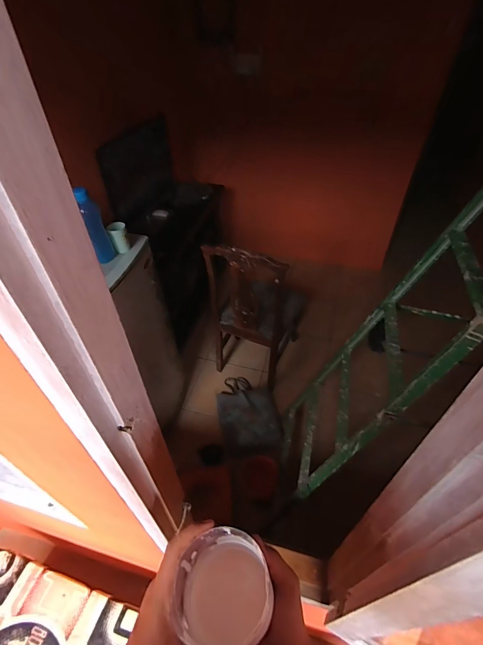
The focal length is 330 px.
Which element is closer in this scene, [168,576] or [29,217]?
[29,217]

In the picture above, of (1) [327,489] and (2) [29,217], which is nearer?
(2) [29,217]

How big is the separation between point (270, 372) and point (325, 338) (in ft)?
2.075

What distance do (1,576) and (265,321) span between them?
153.6 centimetres

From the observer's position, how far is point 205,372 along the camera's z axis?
7.142ft

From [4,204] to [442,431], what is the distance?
45.4 cm

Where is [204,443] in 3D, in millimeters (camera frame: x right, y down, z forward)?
(-208, 681, 1867)

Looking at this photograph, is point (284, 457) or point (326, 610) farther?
point (284, 457)

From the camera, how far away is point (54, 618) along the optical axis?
3.499 ft

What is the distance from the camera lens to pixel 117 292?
1.237 m

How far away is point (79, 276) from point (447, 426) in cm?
40.5

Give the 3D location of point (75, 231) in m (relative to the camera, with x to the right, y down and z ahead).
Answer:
(-0.150, -0.082, 0.299)

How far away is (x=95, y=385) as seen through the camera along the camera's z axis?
392 millimetres

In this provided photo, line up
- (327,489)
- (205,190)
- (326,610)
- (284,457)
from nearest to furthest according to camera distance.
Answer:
1. (326,610)
2. (327,489)
3. (284,457)
4. (205,190)

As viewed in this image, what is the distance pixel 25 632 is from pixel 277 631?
1.200 meters

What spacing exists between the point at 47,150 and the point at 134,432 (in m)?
0.373

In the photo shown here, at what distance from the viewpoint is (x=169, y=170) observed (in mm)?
2253

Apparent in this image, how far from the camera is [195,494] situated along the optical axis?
1.782 m

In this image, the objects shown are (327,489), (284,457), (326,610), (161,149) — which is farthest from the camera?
(161,149)

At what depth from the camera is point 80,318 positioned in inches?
12.94

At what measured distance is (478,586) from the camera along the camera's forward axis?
0.998ft

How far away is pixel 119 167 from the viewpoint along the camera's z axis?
173.4 centimetres

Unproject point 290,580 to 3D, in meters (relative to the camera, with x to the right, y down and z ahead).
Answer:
(0.053, 0.277, 0.358)
